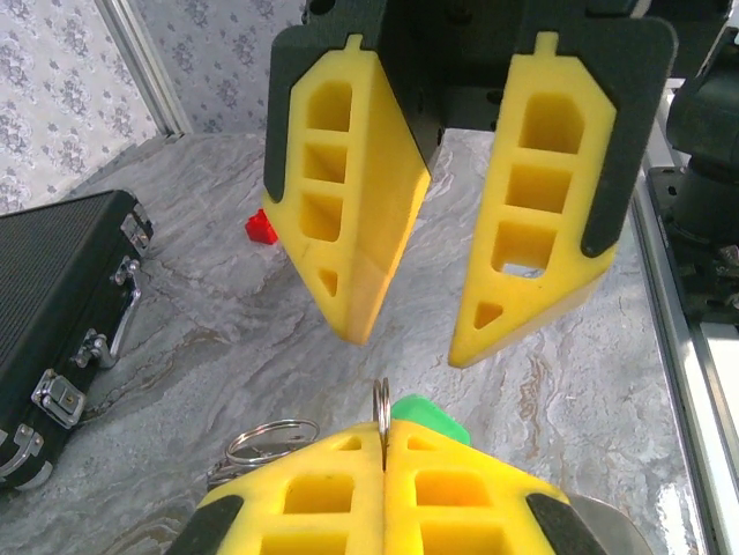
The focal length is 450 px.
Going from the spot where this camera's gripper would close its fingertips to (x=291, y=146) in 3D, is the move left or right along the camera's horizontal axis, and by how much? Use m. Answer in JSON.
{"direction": "left", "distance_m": 0.020}

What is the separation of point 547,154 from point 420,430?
56mm

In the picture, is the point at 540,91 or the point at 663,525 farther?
the point at 663,525

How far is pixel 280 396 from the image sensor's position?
33.2 centimetres

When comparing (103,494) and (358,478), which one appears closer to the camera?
(358,478)

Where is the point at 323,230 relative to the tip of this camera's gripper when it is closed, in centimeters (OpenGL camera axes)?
(-1.4, 4.7, -1.7)

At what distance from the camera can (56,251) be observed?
1.302ft

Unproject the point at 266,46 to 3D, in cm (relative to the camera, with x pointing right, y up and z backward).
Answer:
(-16.9, 35.9, -69.8)

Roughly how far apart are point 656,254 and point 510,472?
1.220ft

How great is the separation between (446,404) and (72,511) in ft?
0.831

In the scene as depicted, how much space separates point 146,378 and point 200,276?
0.122 metres

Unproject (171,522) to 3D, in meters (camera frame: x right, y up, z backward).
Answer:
(-0.125, -0.149, -0.275)

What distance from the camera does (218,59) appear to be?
73.4 cm

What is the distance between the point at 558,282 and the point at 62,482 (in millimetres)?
361

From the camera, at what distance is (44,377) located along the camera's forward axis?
0.306 meters

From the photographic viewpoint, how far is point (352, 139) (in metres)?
0.096

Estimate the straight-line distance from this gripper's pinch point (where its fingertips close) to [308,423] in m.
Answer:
0.229

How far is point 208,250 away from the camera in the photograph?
48.4cm

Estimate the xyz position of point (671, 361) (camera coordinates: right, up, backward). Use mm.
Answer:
(201, -56, -305)

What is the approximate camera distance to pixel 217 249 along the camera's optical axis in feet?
1.586

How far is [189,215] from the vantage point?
0.546 m

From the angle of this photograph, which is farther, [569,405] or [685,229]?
[685,229]

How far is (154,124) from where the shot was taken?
807mm

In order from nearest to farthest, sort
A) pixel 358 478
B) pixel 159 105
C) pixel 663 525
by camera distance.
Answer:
pixel 358 478 → pixel 663 525 → pixel 159 105

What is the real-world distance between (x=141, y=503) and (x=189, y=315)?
0.552 feet

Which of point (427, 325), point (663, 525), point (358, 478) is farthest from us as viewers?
point (427, 325)

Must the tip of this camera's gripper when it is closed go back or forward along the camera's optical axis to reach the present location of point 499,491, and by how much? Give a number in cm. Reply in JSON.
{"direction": "back", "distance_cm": 2.9}
